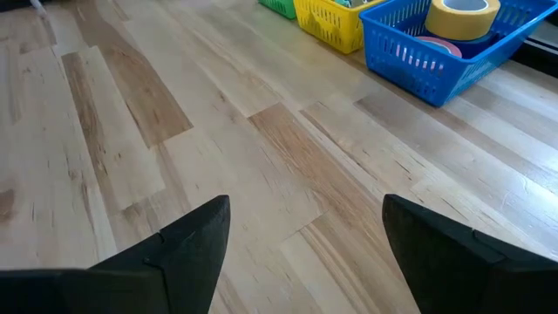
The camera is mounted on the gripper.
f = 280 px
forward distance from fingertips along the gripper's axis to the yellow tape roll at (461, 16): 19.8 cm.
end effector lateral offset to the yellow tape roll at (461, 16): Right 15.6 cm.
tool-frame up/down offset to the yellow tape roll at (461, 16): Up 8.8 cm.
